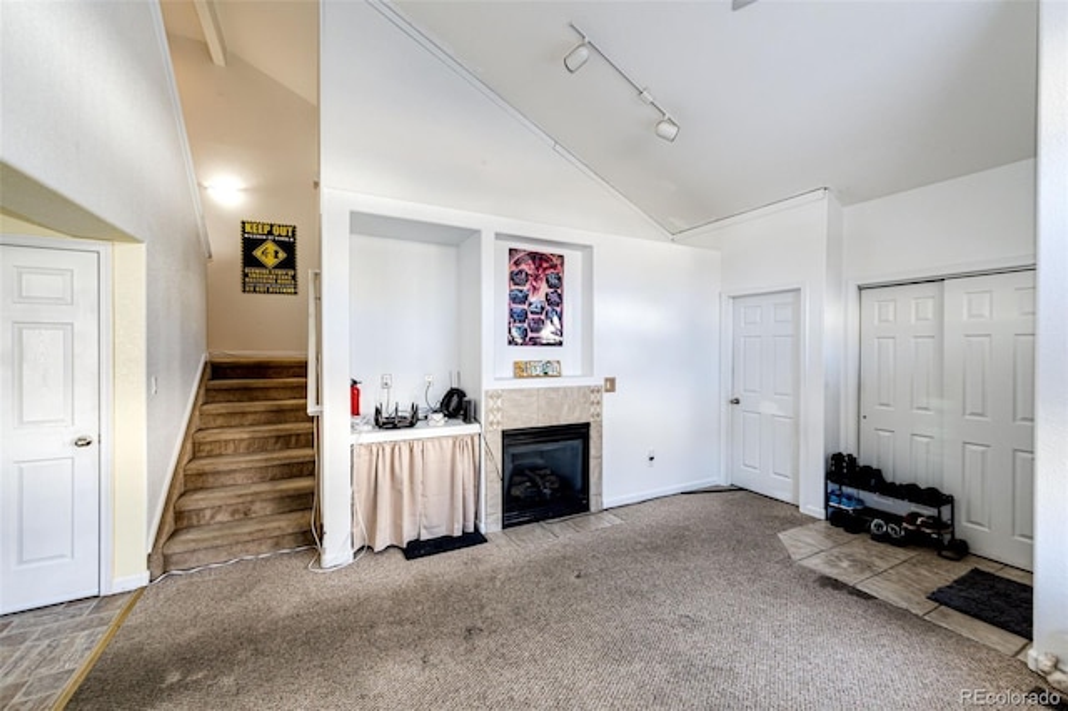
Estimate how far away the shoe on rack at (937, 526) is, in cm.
327.7
